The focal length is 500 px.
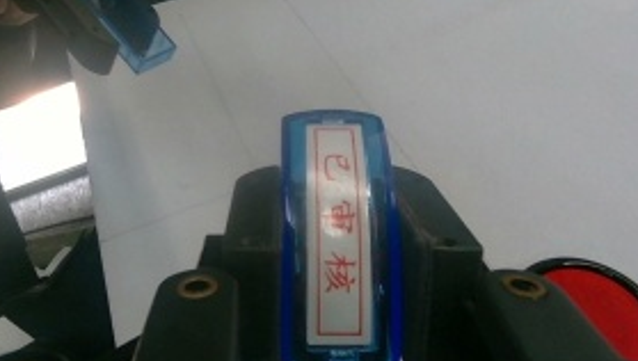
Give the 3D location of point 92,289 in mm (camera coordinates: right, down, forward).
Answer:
(-161, 77, 343)

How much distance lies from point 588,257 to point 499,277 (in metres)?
0.232

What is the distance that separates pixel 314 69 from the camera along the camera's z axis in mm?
387

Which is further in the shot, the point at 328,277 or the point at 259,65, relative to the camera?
the point at 259,65

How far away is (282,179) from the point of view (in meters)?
0.096

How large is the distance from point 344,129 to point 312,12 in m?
0.365

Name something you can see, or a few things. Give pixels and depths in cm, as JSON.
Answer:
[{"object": "stamp", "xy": [339, 238], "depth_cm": 8.8}]

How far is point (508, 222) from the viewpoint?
0.290 meters

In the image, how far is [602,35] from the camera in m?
0.389

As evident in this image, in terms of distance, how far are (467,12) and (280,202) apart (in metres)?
0.380

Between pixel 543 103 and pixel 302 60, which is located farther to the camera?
pixel 302 60

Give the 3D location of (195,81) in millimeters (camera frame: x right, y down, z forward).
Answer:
(-98, -79, 388)

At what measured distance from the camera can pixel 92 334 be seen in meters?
0.301

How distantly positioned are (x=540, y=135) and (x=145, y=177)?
0.261 meters

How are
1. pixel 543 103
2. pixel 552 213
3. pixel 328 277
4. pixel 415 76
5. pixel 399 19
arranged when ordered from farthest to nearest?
1. pixel 399 19
2. pixel 415 76
3. pixel 543 103
4. pixel 552 213
5. pixel 328 277

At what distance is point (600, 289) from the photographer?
24.8cm

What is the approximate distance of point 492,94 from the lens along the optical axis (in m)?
0.356

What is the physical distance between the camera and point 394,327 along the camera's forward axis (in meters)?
0.087
